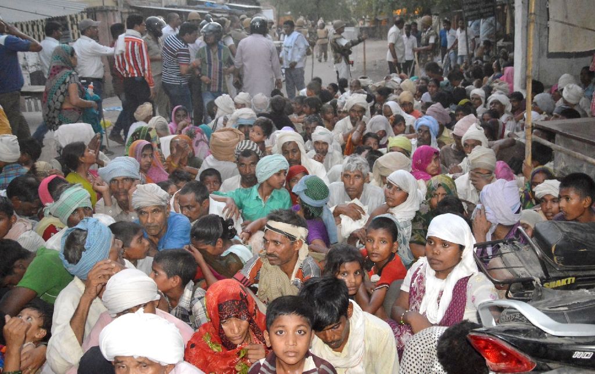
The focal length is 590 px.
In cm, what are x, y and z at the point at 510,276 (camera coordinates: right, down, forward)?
(106, 45, 293)

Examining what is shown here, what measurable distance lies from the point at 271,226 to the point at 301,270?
376 mm

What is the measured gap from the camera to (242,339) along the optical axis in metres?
3.33

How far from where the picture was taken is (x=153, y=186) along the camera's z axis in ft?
15.8

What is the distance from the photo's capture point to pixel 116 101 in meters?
16.5

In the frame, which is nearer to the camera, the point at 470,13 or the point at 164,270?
the point at 164,270

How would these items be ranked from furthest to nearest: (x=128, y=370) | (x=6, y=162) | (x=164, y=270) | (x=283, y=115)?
(x=283, y=115) > (x=6, y=162) > (x=164, y=270) > (x=128, y=370)

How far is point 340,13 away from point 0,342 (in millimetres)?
36881

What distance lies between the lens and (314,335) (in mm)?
3320

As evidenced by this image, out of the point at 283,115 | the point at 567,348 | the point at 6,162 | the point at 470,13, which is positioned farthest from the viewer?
the point at 470,13

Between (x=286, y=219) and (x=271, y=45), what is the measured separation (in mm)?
7815

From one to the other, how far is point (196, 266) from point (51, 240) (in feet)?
3.65

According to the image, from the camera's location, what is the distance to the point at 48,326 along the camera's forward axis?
3758 mm

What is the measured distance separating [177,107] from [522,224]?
6.15m

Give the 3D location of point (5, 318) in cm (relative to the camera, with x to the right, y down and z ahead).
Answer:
(-177, 80, 356)

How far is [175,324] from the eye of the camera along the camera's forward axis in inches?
140

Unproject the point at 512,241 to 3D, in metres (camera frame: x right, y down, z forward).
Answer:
(1.17, 0.30, 3.20)

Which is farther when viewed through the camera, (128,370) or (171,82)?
(171,82)

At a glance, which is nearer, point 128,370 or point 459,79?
point 128,370

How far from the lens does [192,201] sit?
517 centimetres

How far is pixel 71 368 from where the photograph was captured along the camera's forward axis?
3482mm

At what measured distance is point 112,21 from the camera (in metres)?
16.5

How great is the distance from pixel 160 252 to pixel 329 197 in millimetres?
2386
